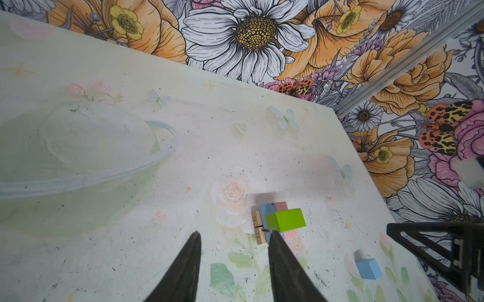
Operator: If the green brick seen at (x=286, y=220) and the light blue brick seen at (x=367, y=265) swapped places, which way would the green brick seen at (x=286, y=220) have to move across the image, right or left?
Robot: right
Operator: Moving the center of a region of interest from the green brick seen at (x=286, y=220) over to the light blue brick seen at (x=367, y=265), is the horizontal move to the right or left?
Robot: right
